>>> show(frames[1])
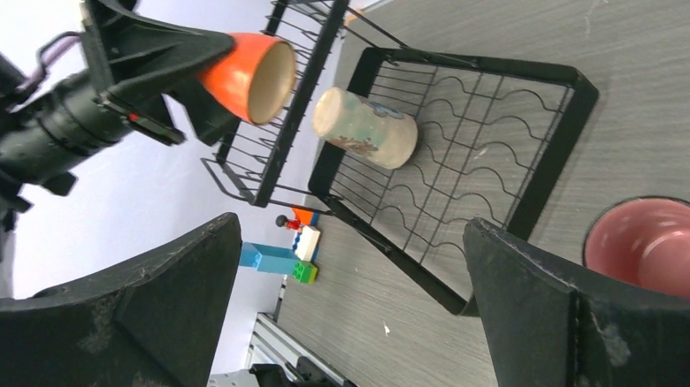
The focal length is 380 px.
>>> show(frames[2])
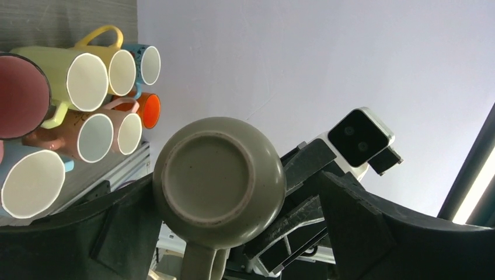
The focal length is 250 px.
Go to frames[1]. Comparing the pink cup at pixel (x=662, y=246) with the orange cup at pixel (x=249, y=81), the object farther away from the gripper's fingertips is the pink cup.
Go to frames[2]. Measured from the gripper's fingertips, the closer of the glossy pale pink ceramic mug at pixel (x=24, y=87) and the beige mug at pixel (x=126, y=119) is the glossy pale pink ceramic mug.
